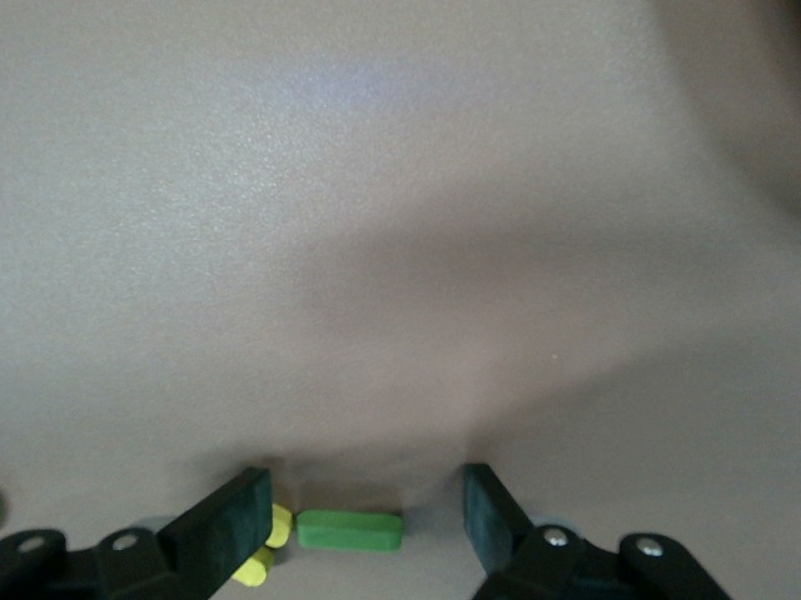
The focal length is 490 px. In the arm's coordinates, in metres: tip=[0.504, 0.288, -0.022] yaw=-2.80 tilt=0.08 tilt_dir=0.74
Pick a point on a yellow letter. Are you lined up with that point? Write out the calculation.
Yellow letter: pixel (282, 528)
Spot straight below the gripper: (371, 478)
Gap right in the picture: about -0.026 m
Gap up in the picture: about -0.007 m
Picture right, in the arm's axes = (cos(yaw), sin(yaw)) = (cos(-2.80), sin(-2.80)) = (-0.942, -0.335)
Picture up, in the arm's axes = (-sin(yaw), cos(yaw)) = (0.335, -0.942)
Move = gap right * picture right + gap up * picture up = -0.026 * (-0.942, -0.335) + (-0.007) * (0.335, -0.942) = (0.022, 0.015) m
Target = tip + move = (0.504, 0.288) + (0.022, 0.015) = (0.526, 0.303) m
Length of the move = sqrt(0.022^2 + 0.015^2) = 0.027 m
Lined up (within 0.02 m)? 0.027 >= 0.02, so no
